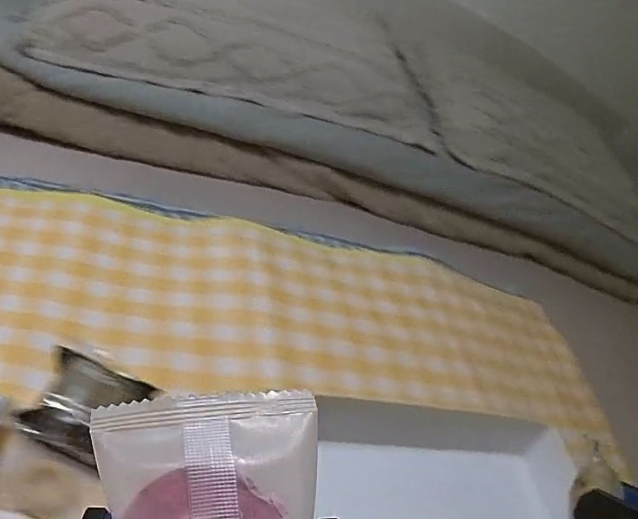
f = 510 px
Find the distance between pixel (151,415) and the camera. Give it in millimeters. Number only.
112

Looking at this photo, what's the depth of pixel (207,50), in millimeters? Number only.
809

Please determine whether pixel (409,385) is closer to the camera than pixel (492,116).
yes

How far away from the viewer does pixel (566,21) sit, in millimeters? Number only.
1244

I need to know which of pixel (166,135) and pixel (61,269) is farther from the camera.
pixel (166,135)

